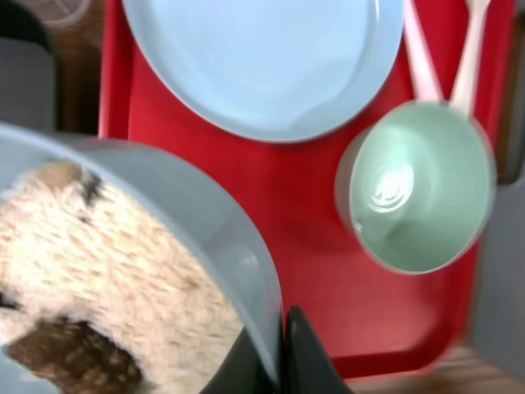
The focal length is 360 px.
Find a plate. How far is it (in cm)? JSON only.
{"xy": [275, 66], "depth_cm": 24.7}
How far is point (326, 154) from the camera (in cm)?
26.8
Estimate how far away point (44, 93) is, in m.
0.207
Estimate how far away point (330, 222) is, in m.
0.277
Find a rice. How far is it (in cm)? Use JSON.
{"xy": [78, 255], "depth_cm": 11.4}
